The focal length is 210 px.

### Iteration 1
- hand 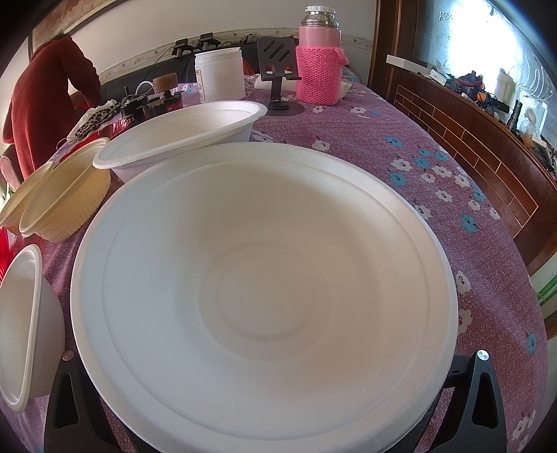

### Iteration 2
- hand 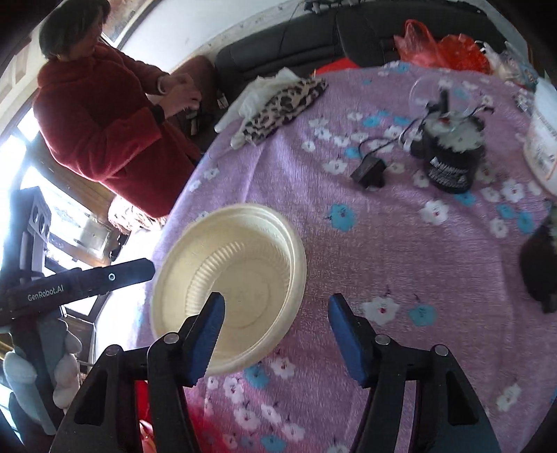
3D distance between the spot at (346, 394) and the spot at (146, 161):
700 millimeters
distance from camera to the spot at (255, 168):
275 millimeters
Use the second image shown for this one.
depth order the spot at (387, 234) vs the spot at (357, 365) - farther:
the spot at (387, 234)
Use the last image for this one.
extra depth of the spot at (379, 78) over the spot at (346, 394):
127 millimeters
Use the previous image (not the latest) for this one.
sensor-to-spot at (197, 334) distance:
95 millimeters
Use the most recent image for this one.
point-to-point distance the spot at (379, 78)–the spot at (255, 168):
263 millimeters
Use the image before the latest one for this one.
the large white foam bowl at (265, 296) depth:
111 millimeters
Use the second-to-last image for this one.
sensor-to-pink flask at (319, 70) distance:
248 millimeters
